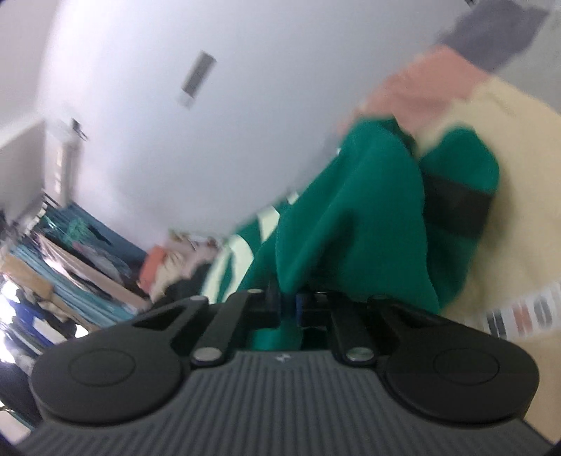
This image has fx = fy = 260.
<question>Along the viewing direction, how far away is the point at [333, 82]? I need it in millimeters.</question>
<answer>approx. 1258 millimeters</answer>
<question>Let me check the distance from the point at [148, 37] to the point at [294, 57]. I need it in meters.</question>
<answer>approx. 0.907 meters</answer>
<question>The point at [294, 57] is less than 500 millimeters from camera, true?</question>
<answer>no</answer>
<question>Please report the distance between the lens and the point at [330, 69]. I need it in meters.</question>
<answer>approx. 1.217 meters</answer>
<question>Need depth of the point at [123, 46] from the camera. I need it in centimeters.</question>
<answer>approx. 113.3 centimeters</answer>
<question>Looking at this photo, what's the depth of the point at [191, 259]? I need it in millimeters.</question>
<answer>approx. 1812 millimeters</answer>
